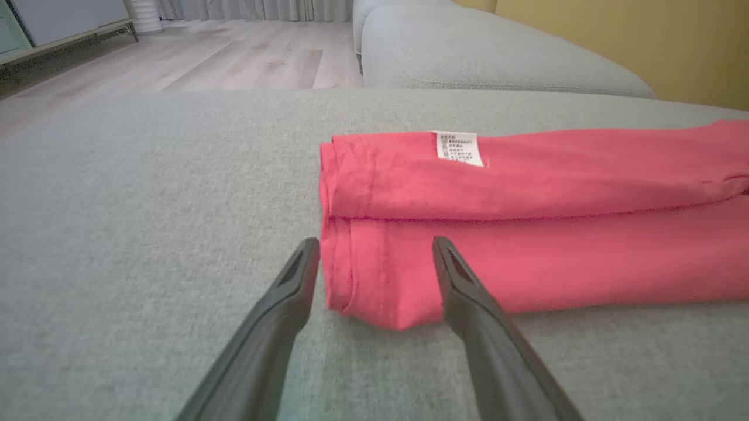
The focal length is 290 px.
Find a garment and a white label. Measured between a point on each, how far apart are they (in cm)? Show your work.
Garment: at (597, 218), depth ~ 15.5 cm
White label: at (456, 144), depth ~ 17.2 cm
Gap in the image plane ~ 8.6 cm
Depth gap = 17.2 - 15.5 = 1.7 cm
Distance = sqrt(gap in the image plane**2 + depth gap**2) = sqrt(8.6**2 + 1.7**2) = 8.8 cm
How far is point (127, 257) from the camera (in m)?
0.134
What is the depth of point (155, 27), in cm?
231.5
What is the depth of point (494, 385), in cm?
6.1
